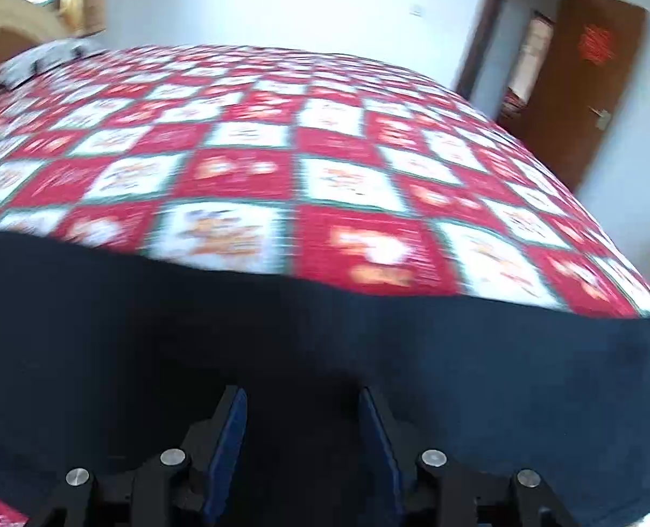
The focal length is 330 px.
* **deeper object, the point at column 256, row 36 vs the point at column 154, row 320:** The point at column 256, row 36.
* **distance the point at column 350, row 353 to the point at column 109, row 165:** 30cm.
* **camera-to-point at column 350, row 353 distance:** 14cm.
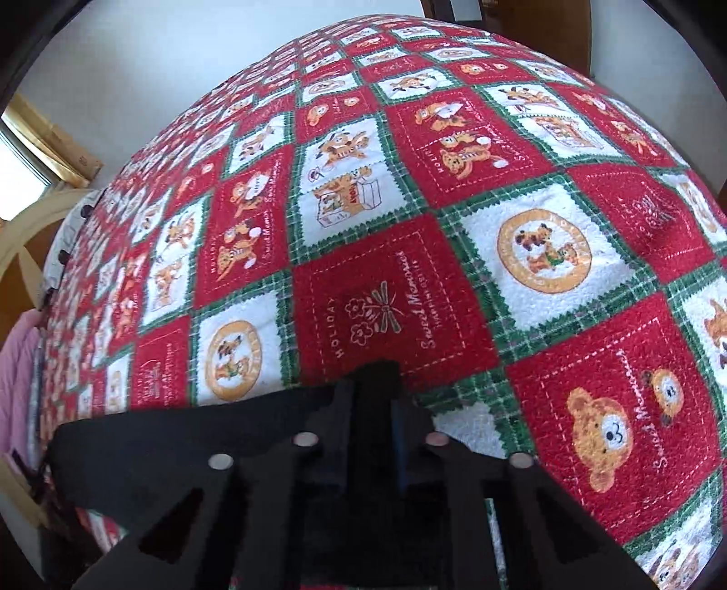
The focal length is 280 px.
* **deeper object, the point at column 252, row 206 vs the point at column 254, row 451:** The point at column 252, row 206.
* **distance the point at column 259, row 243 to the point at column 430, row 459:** 20cm.
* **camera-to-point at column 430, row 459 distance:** 7cm.
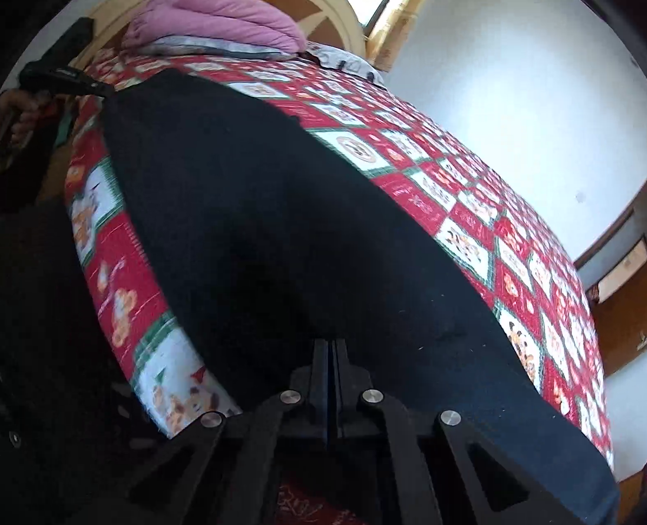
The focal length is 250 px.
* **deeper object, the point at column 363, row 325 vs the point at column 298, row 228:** The point at column 298, row 228.
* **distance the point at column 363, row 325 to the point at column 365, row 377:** 4cm.
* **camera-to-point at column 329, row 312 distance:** 12cm.
